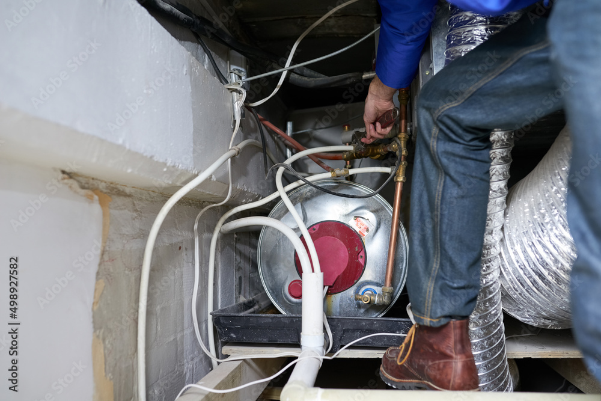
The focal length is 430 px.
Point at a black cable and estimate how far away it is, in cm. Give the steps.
Location: (332, 192)
Endpoints: (269, 171), (386, 184)
Apparent size = √((386 - 269)² + (184 - 171)²) = 118 px
Physical size ≈ 42.9 cm
Distance = focal length × physical size / apparent size = 430 × 42.9 / 118 = 156.3 cm
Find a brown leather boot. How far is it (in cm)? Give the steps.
Location: (433, 359)
Endpoints: (380, 367), (471, 353)
Apparent size = √((471 - 380)² + (367 - 353)²) = 92 px
Physical size ≈ 22.9 cm
Distance = focal length × physical size / apparent size = 430 × 22.9 / 92 = 107.0 cm
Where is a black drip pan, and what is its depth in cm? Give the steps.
Location: (290, 326)
Endpoints: (213, 321), (405, 333)
Apparent size = √((405 - 213)² + (333 - 321)²) = 192 px
Physical size ≈ 61.9 cm
Distance = focal length × physical size / apparent size = 430 × 61.9 / 192 = 138.6 cm
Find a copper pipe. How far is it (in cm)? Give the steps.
Location: (396, 187)
Endpoints: (389, 286), (405, 88)
Apparent size = √((405 - 389)² + (286 - 88)²) = 199 px
Physical size ≈ 69.0 cm
Distance = focal length × physical size / apparent size = 430 × 69.0 / 199 = 149.1 cm
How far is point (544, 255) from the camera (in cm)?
111.5
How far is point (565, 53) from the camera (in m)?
0.718
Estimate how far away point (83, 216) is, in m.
0.981
